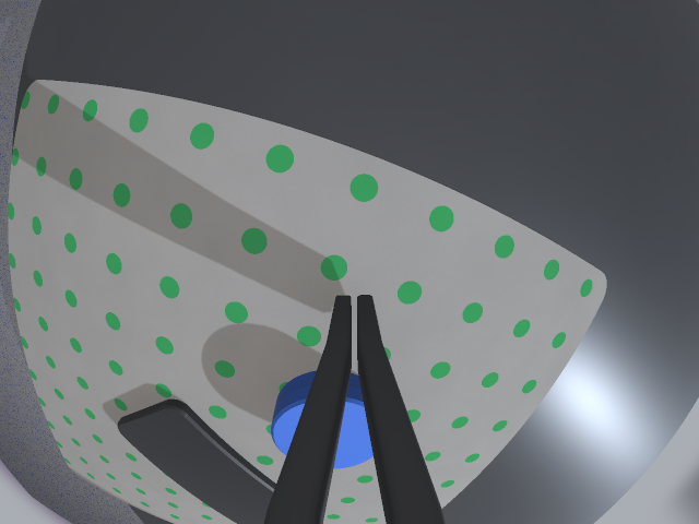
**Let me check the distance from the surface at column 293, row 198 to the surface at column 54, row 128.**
0.134 m

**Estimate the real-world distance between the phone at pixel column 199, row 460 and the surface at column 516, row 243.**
0.209 m

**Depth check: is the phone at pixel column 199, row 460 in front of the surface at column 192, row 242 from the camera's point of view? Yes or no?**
No

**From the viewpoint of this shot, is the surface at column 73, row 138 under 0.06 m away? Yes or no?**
No

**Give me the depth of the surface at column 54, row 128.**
0.088 m

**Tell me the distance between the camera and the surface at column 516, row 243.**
0.119 m

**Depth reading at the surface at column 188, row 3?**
0.080 m

